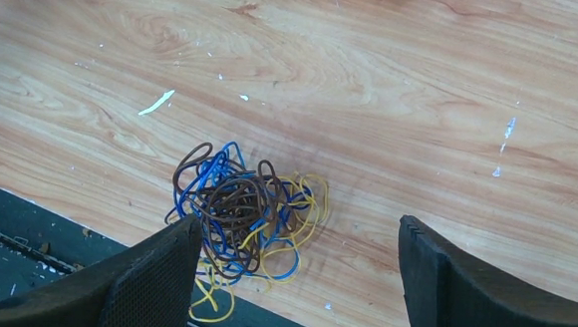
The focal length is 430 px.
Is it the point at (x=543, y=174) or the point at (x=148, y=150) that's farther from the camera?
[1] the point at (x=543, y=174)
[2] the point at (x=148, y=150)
2

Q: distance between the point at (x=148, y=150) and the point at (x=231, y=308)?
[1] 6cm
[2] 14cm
2

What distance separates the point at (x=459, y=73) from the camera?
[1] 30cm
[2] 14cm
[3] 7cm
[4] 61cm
1

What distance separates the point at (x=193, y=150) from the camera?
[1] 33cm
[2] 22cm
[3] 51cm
1

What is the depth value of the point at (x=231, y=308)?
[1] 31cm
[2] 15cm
1

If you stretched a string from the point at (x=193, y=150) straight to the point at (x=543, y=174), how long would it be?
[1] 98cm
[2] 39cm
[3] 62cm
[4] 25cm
4

